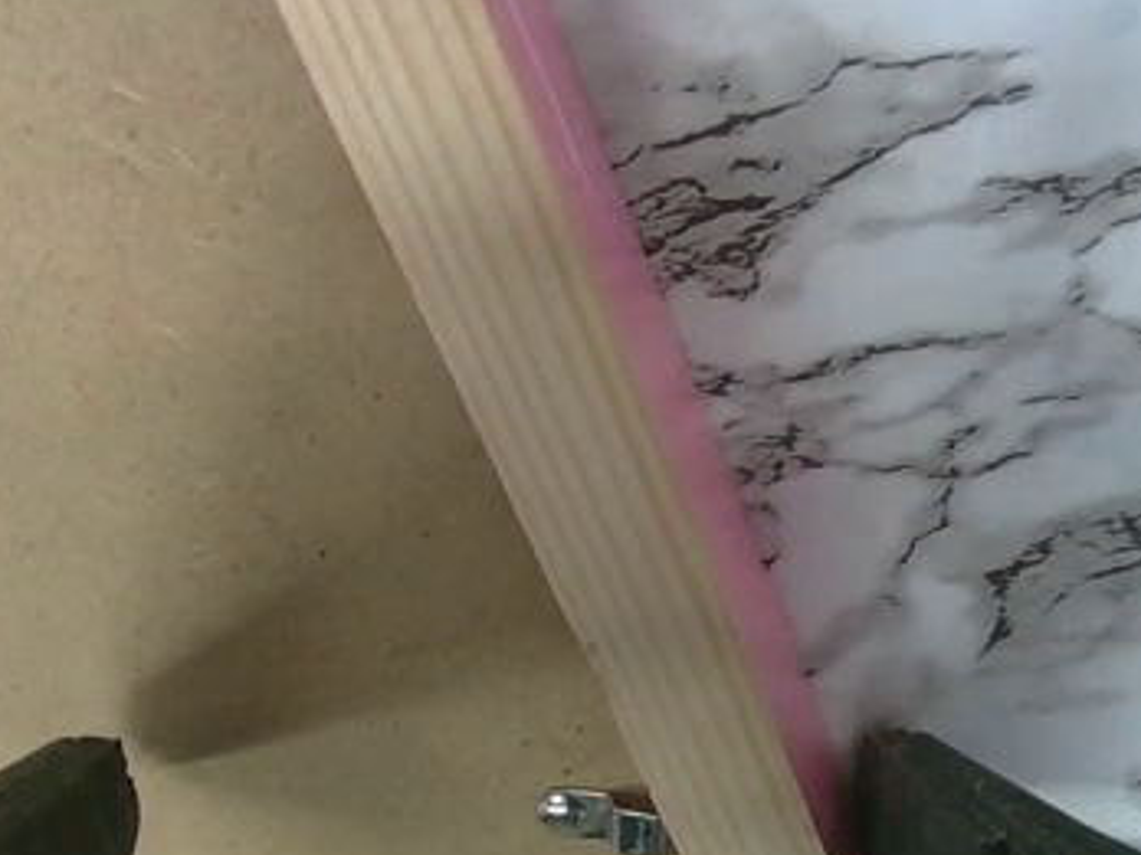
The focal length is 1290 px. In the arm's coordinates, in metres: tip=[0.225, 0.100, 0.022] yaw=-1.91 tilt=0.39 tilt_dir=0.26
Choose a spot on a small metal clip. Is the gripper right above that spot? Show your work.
Small metal clip: at (618, 817)
Where the gripper would land: (499, 746)
Gap right in the image ≈ 0.015 m
Gap up in the image ≈ -0.009 m
Image right, in the arm's axes = (cos(yaw), sin(yaw)) = (cos(-1.91), sin(-1.91)) = (-0.333, -0.943)
Image up, in the arm's axes = (-sin(yaw), cos(yaw)) = (0.943, -0.333)
Move = gap right × image right + gap up × image up = 0.015 × (-0.333, -0.943) + (-0.009) × (0.943, -0.333) = (-0.013, -0.011) m
Goal = tip + move = (0.225, 0.100) + (-0.013, -0.011) = (0.212, 0.089) m
Distance to move = √((-0.013)² + (-0.011)²) = 0.017 m
Lined up (within 0.02 m)? 0.017 < 0.02, so yes
